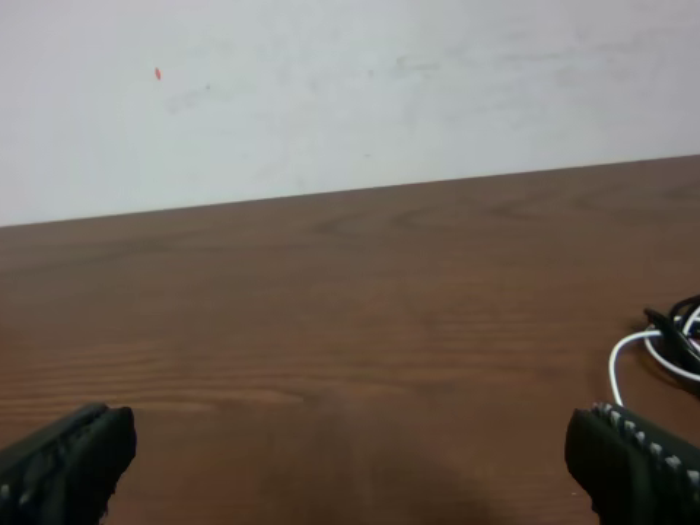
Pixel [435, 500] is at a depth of 0.25 metres.
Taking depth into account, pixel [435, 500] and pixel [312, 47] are 0.44 metres apart.
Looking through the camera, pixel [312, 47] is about 0.50 metres away.
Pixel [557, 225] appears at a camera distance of 0.48 metres.
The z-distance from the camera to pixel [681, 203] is 0.49 metres.
